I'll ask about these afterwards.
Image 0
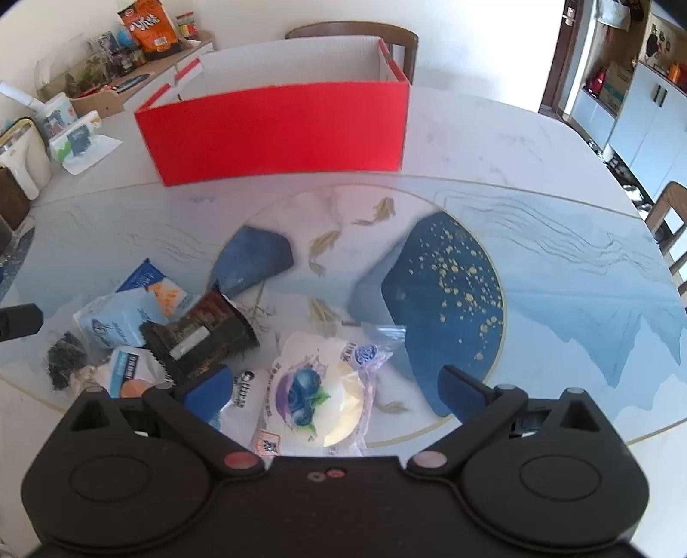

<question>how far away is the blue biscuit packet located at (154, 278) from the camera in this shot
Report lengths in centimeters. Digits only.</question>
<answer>23.8</answer>
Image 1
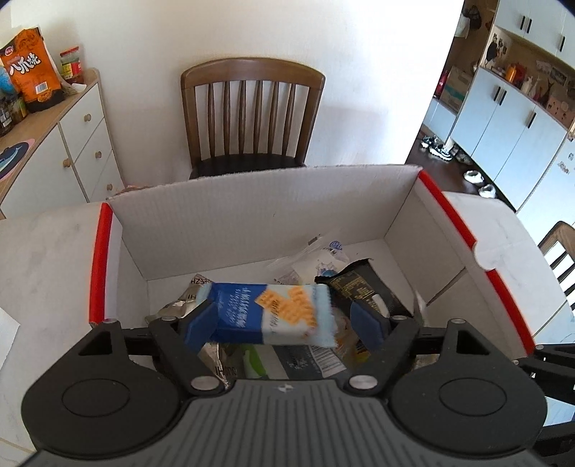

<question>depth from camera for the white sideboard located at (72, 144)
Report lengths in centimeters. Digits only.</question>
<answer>50.0</answer>
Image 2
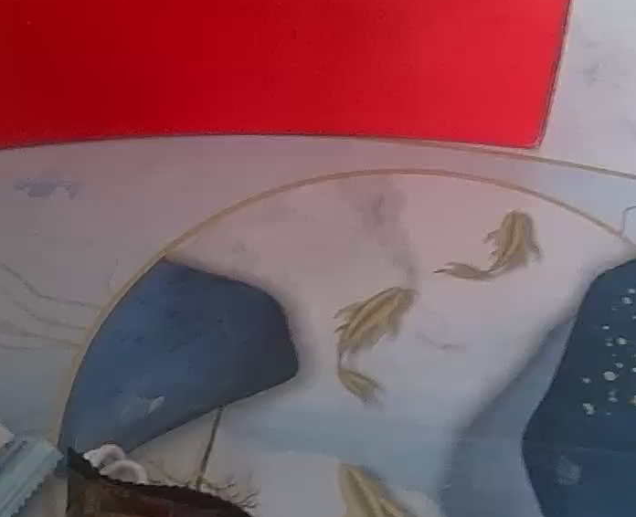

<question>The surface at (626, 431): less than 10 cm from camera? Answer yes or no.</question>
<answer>no</answer>
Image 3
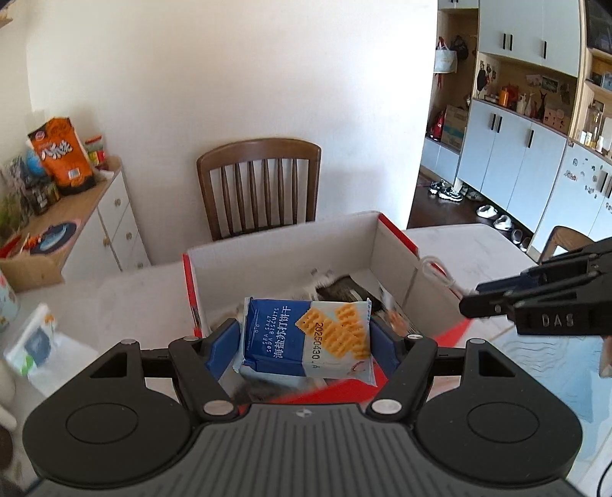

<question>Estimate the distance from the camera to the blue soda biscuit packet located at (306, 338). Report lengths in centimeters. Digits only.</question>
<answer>13.8</answer>
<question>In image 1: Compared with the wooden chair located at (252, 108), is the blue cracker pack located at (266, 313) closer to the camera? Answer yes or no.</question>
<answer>yes</answer>
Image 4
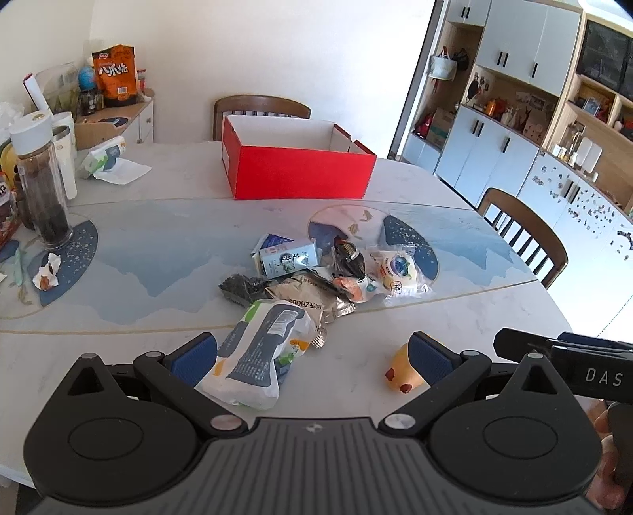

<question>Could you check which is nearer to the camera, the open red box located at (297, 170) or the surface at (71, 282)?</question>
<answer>surface at (71, 282)</answer>
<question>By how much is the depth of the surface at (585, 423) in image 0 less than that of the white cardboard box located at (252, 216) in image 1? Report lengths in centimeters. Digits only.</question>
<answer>15.4</answer>
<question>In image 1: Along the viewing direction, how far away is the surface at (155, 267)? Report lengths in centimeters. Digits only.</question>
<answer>22.5</answer>
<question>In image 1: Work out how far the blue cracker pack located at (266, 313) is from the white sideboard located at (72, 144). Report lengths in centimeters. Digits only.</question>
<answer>70.3</answer>
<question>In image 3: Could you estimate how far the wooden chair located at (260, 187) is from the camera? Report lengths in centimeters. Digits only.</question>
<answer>108.4</answer>
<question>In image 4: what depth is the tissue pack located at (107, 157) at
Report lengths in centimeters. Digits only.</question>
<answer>47.4</answer>
